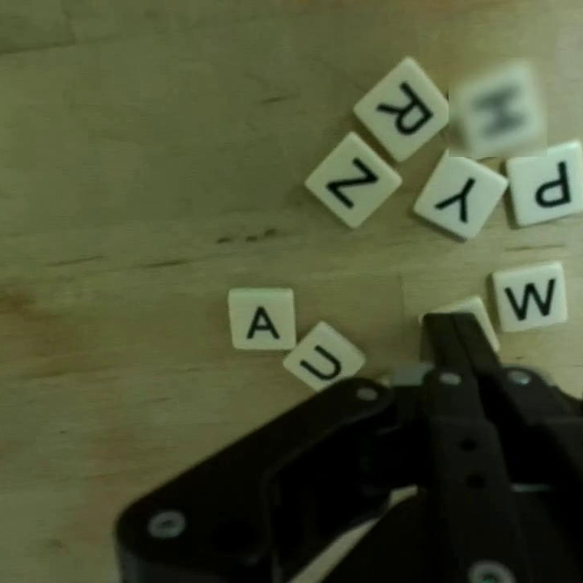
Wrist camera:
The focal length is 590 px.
Jaw opening for the block seen at (404, 108)?
19 mm.

Give me the depth of the block seen at (404, 108).
145 mm.

